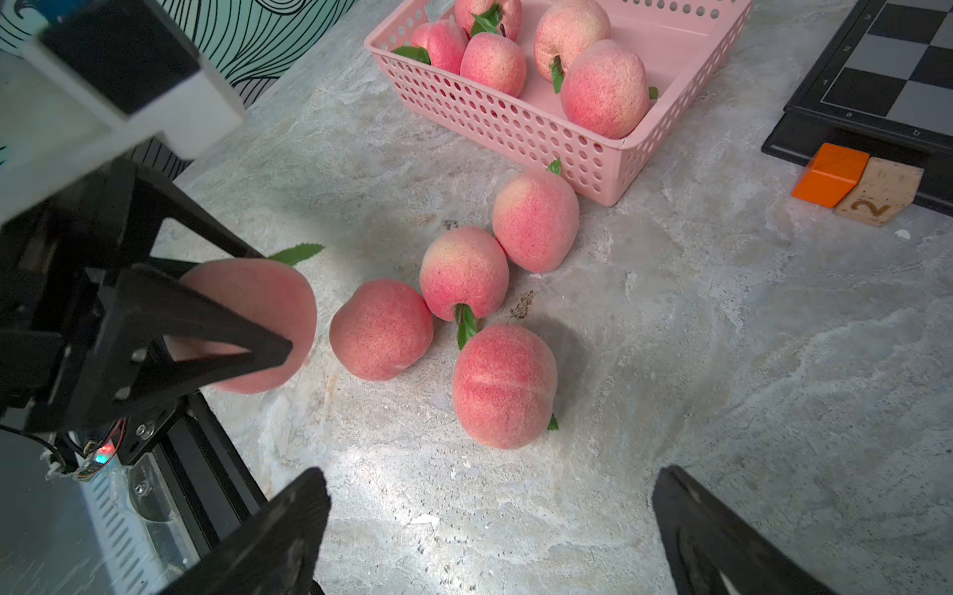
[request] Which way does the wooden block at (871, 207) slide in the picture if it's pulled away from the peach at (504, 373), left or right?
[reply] Right
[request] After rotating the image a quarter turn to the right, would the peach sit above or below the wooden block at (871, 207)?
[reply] Above
